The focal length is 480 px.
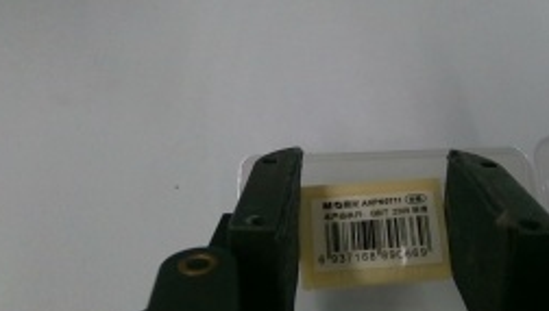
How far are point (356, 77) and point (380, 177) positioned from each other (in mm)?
35

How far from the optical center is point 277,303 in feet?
0.233

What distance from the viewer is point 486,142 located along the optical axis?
134 mm

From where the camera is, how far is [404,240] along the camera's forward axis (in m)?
0.084

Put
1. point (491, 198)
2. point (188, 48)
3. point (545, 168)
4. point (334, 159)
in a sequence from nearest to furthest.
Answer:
point (491, 198), point (545, 168), point (334, 159), point (188, 48)

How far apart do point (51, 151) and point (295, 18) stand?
0.091 metres

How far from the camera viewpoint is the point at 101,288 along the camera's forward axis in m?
0.139

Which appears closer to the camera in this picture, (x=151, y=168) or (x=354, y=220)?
(x=354, y=220)

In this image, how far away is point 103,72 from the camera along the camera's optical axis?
0.553 ft

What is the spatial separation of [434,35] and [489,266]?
10.2cm

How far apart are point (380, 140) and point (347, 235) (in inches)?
2.44

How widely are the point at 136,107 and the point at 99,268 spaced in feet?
0.171

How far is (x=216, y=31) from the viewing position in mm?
167

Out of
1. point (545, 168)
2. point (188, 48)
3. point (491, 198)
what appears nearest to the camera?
point (491, 198)

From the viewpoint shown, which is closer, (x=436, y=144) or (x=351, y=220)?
(x=351, y=220)

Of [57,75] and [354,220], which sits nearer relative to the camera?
[354,220]

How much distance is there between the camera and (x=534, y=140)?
132 mm

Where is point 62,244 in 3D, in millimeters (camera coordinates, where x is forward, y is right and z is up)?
(146, -62, -26)

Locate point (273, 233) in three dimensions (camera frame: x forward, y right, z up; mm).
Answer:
(69, 0, -11)

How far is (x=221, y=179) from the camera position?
14.5 cm

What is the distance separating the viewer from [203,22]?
0.558 feet

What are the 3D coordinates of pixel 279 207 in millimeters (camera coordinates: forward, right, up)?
(75, 1, -8)

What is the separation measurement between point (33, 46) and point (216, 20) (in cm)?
6.7
